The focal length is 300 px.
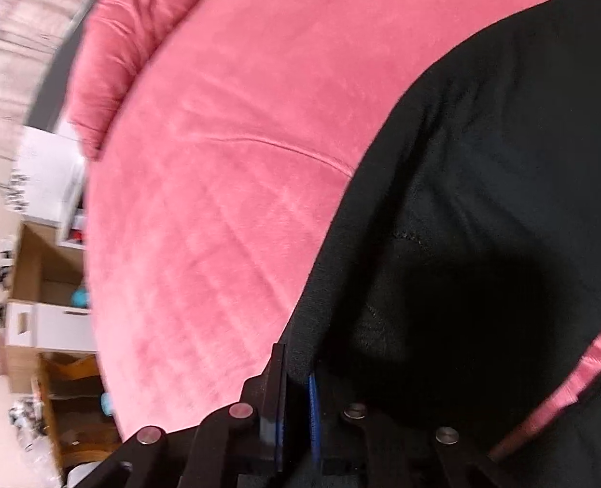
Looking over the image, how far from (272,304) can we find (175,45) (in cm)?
67.7

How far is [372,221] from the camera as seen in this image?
138 millimetres

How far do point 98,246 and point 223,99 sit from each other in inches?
17.46

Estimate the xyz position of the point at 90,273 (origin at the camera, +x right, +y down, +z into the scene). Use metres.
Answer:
(-0.481, 0.057, 0.551)

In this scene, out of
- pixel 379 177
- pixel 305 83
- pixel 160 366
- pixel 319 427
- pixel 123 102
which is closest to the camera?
pixel 319 427

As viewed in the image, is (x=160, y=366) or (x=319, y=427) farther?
(x=160, y=366)

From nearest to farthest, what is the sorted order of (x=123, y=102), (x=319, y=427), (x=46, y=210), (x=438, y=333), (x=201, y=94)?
(x=319, y=427), (x=438, y=333), (x=201, y=94), (x=123, y=102), (x=46, y=210)

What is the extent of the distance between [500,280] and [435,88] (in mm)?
108

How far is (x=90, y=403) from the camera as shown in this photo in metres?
1.115

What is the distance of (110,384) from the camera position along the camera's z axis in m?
0.404

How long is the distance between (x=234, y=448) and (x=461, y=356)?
0.340 ft

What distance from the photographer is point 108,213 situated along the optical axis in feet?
1.681

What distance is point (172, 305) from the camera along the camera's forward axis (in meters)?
0.289

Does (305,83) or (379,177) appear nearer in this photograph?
(379,177)

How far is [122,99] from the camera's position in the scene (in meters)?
0.679

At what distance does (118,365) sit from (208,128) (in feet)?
1.259

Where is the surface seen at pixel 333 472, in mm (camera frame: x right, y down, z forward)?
(9, 57, 58)

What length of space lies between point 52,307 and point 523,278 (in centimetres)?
172.8

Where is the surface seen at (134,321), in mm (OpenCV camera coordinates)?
(-227, 102, 348)

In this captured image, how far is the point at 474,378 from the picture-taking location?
0.345 ft

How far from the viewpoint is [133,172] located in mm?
455

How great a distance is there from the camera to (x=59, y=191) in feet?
4.218

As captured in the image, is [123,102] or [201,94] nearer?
[201,94]
